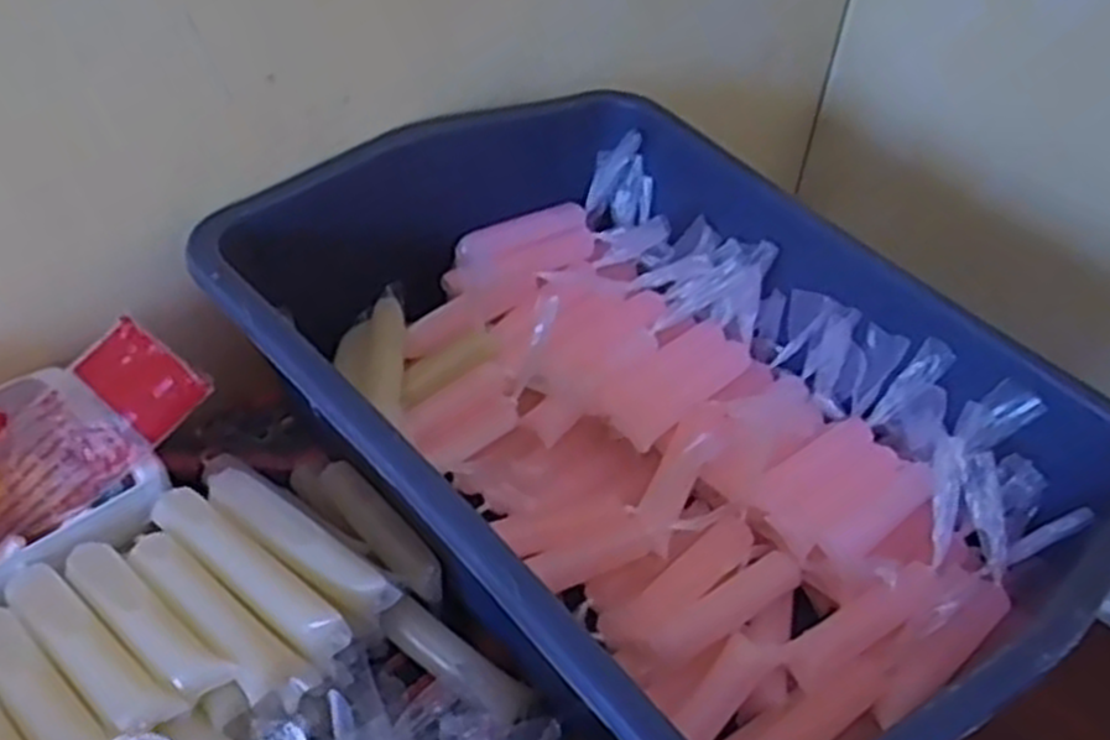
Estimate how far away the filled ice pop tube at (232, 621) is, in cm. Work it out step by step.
Edge pixels: (132, 547), (296, 699)
True span ≈ 11.1 cm
Span in the image = √((296 − 132)² + (699 − 547)²) = 224 px
Focal length ≈ 980 px
Depth = focal length × true span / span in the image = 980 × 11.1 / 224 = 48.6 cm
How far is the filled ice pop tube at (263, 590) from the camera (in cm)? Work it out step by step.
Edge pixels: (164, 496), (340, 652)
True span ≈ 12.0 cm
Span in the image = √((340 − 164)² + (652 − 496)²) = 235 px
Depth = focal length × true span / span in the image = 980 × 12.0 / 235 = 50.0 cm
